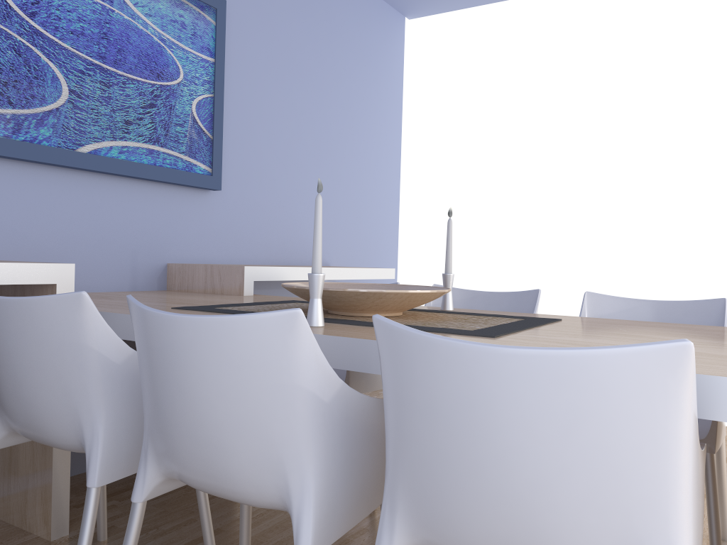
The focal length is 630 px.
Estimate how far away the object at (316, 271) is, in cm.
147.6
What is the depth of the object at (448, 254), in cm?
212.4
